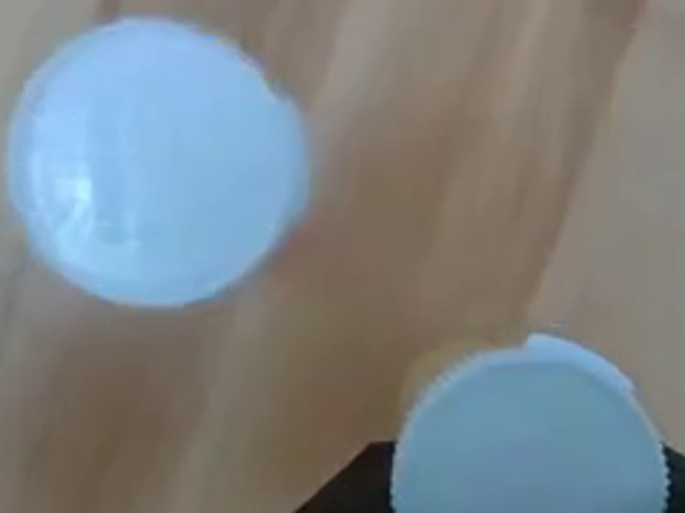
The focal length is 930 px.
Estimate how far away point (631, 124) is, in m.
0.152
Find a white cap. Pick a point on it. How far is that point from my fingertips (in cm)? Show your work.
Where the fingertips would meet: at (508, 486), depth ~ 11.0 cm
White cap: at (156, 138), depth ~ 8.5 cm
Forward = object depth - fingertip depth = 8.5 - 11.0 = -2.5 cm
Right of the fingertips ~ -3.5 cm
Down from the fingertips ~ -3.6 cm
Total distance = sqrt(forward**2 + right**2 + down**2) = sqrt((-2.5)**2 + (-3.5)**2 + (-3.6)**2) = 5.6 cm
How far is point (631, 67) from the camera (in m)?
0.151
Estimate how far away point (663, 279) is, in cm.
15.4
